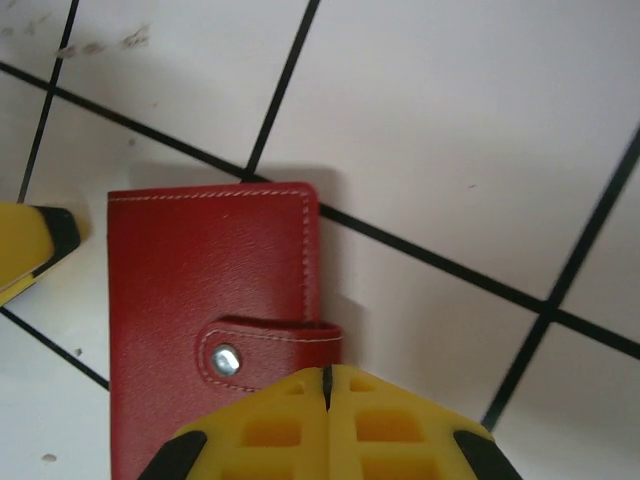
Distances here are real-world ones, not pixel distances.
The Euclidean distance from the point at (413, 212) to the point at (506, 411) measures 6.2 cm.
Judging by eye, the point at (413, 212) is 11.7 cm from the camera.
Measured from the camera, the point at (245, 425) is 6.9 cm away.
